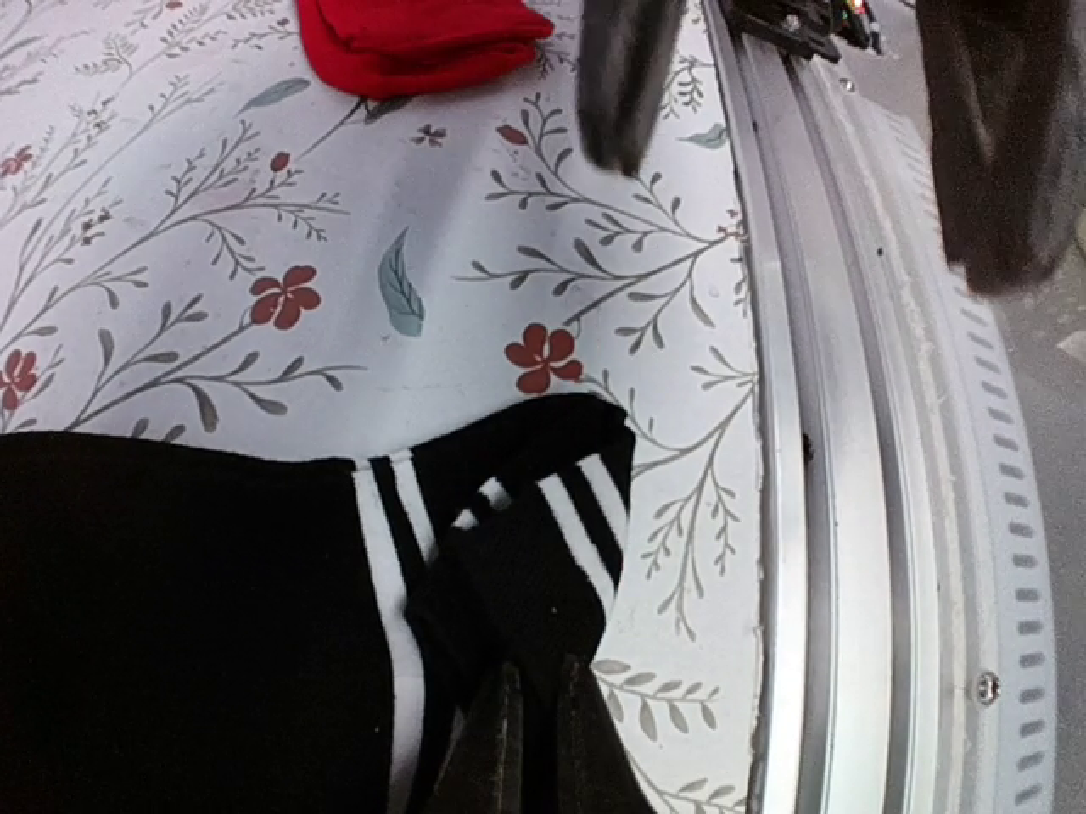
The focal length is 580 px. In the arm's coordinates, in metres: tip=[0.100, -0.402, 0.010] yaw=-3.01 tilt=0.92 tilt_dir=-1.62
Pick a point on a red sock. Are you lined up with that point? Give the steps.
Red sock: pixel (375, 50)
Spot straight below the gripper: (540, 691)
Gap right in the picture ≈ -0.055 m
Gap up in the picture ≈ 0.175 m
Picture right, in the arm's axes = (cos(yaw), sin(yaw)) = (cos(-3.01), sin(-3.01)) = (-0.991, -0.131)
Picture up, in the arm's axes = (-sin(yaw), cos(yaw)) = (0.131, -0.991)
Move = gap right × picture right + gap up × picture up = -0.055 × (-0.991, -0.131) + 0.175 × (0.131, -0.991) = (0.077, -0.166) m
Target = tip + move = (0.100, -0.402) + (0.077, -0.166) = (0.177, -0.568) m
Distance to move = √(0.077² + (-0.166)²) = 0.183 m
Lined up (within 0.02 m)? 0.183 ≥ 0.02, so no
